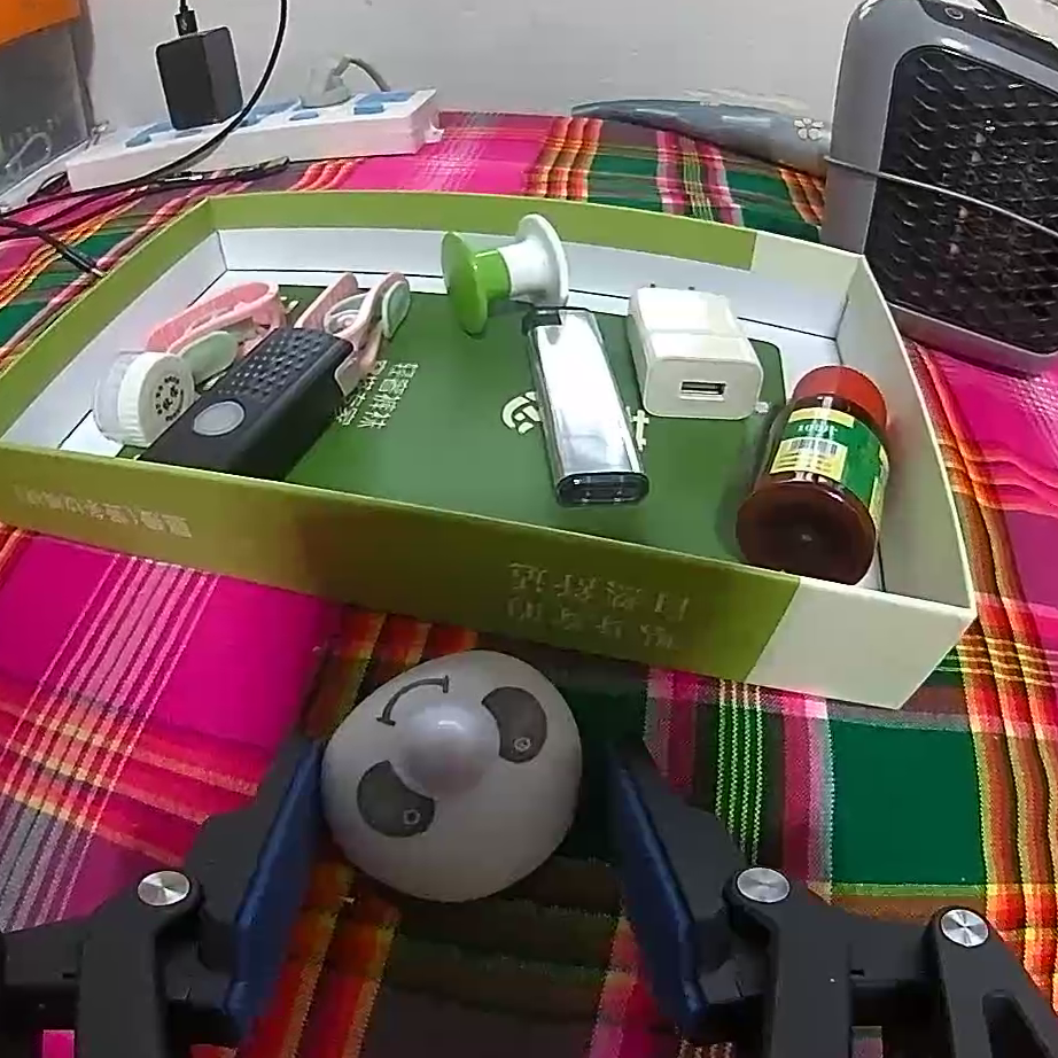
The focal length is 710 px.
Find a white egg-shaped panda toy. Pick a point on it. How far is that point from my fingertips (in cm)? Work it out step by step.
Where the fingertips would meet: pixel (460, 767), depth ≈ 12.9 cm
White egg-shaped panda toy: pixel (449, 779), depth ≈ 10.4 cm
Ahead = object depth - fingertip depth = 10.4 - 12.9 = -2.5 cm
Right of the fingertips ≈ -0.2 cm
Down from the fingertips ≈ -0.5 cm
Straight-line distance = sqrt(ahead^2 + right^2 + down^2) = sqrt((-2.5)^2 + (-0.2)^2 + (-0.5)^2) = 2.6 cm
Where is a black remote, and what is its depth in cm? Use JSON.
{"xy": [277, 402], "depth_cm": 16.1}
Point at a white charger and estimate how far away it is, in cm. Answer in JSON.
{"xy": [698, 365], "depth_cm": 17.1}
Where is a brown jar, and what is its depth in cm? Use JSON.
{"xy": [813, 511], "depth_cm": 12.7}
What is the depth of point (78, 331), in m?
0.19
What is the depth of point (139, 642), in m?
0.15
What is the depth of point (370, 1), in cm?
44.7
